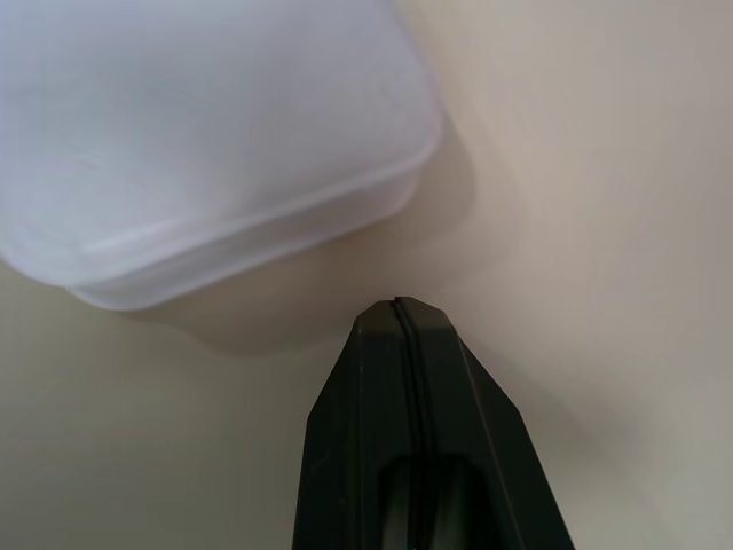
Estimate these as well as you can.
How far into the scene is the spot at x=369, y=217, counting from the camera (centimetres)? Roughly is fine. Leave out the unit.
9
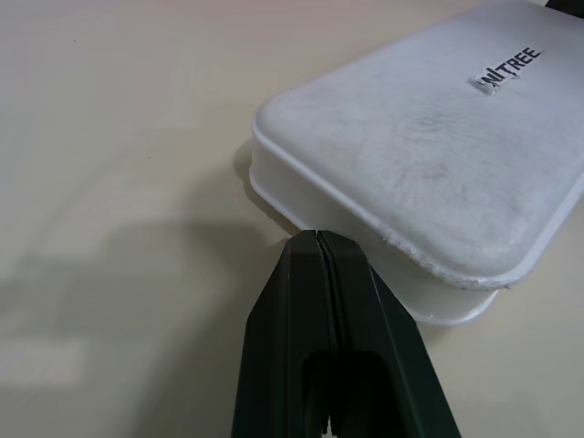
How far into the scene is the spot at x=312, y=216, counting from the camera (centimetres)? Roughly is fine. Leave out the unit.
10
